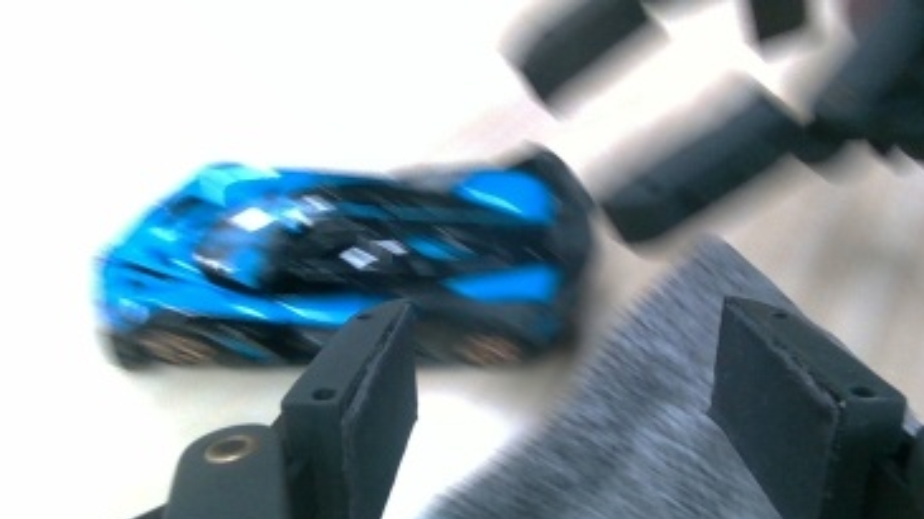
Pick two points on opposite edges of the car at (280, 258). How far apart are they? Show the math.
Physical size: about 14.8 cm
Edges: (99, 261), (590, 254)
Size in the image = sqrt((590 - 99)^2 + (261 - 254)^2) = 491 px
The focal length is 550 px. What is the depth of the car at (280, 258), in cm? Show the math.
Depth = focal length * physical size / size in the image = 550 * 14.8 / 491 = 16.6 cm
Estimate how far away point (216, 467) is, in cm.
6.0
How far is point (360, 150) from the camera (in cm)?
22.6
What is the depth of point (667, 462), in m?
0.148
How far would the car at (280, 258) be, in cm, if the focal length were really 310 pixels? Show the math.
Depth = focal length * physical size / size in the image = 310 * 14.8 / 491 = 9.3 cm
